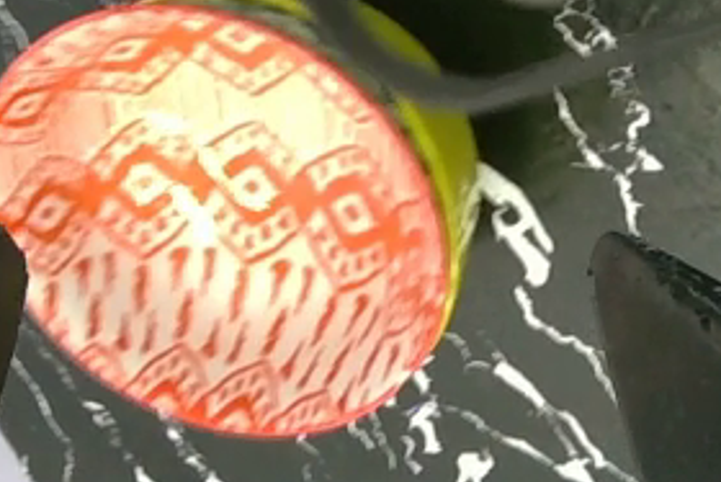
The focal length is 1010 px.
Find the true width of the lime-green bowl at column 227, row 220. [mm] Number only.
114
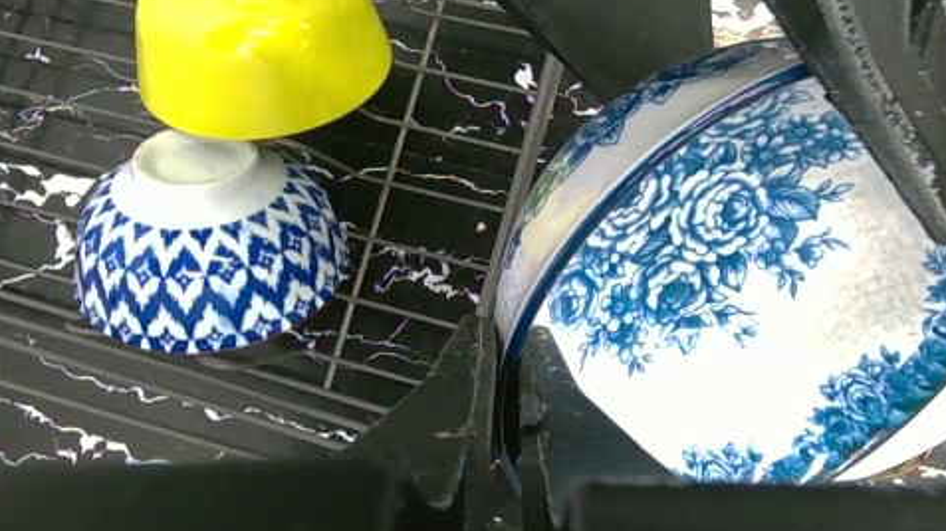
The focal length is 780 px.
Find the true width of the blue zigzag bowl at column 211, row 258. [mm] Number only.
109
